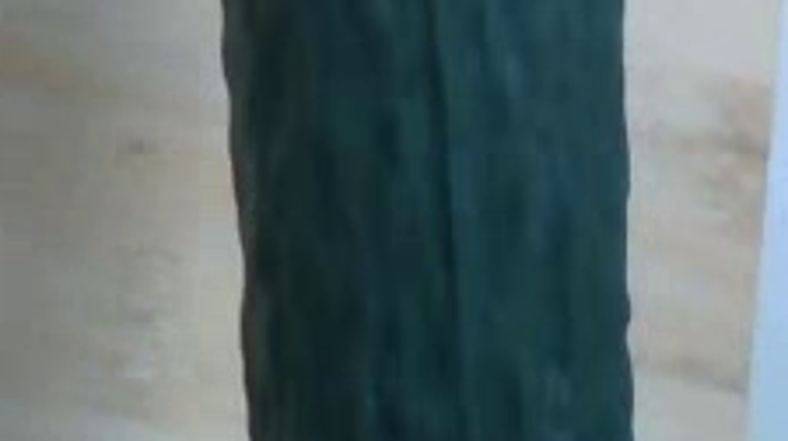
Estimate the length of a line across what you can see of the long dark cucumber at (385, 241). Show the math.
True size ~ 3.0 cm
Edges: (248, 250), (625, 227)
Apparent size = sqrt((625 - 248)**2 + (250 - 227)**2) = 378 px
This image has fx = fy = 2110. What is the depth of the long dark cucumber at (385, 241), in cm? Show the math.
Depth = focal length * true size / apparent size = 2110 * 3.0 / 378 = 16.7 cm
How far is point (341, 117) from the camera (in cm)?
16.6
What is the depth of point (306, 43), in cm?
16.8
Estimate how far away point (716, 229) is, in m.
0.310
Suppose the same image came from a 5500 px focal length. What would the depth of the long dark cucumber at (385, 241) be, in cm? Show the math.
Depth = focal length * true size / apparent size = 5500 * 3.0 / 378 = 43.7 cm
